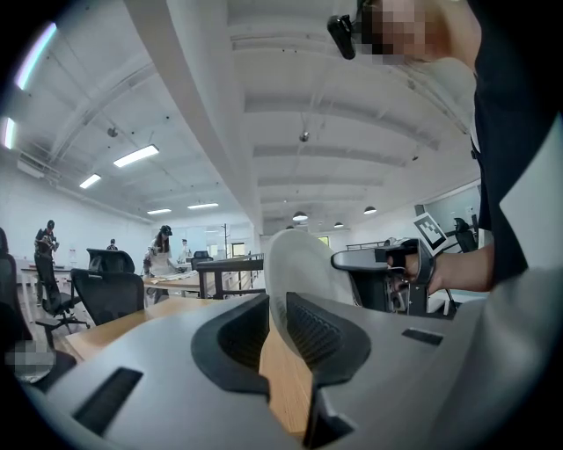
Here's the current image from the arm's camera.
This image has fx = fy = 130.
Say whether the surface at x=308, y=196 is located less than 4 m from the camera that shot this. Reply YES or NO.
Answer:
NO.
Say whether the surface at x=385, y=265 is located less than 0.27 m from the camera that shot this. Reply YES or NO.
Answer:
YES.
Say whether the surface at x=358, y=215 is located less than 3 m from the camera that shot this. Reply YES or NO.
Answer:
NO.
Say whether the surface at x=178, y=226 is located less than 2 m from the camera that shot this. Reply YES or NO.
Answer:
NO.
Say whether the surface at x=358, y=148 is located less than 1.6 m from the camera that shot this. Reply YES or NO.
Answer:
NO.
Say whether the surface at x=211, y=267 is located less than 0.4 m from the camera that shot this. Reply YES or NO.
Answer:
NO.
